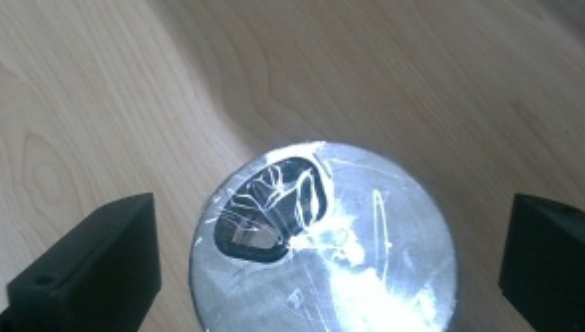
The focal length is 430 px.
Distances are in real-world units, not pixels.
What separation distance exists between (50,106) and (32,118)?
1.8cm

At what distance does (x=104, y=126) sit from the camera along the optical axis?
370mm

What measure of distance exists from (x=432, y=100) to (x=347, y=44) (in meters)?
0.096

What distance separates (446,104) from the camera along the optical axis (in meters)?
0.380

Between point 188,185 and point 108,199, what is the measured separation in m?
0.063

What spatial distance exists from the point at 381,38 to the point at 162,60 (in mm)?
205

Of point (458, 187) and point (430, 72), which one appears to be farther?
point (430, 72)

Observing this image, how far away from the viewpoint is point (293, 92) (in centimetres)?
38.7

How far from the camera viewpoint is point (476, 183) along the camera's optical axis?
344mm

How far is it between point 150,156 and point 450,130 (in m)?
0.252

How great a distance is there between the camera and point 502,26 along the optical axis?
42.2cm

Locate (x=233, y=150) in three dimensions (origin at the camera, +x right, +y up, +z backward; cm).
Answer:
(-4.9, 1.3, -36.0)

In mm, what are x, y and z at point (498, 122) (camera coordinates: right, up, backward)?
(176, 37, -371)

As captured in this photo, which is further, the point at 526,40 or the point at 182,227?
the point at 526,40

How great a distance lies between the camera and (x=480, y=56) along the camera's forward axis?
15.94 inches

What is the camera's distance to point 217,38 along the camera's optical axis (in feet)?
1.364

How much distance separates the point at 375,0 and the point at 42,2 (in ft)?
1.089

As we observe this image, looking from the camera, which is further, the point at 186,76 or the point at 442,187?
the point at 186,76

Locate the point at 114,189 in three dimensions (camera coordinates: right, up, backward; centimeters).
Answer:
(-14.1, -1.9, -34.2)

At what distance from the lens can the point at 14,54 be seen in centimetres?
40.6

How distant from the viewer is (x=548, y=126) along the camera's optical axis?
0.369 metres
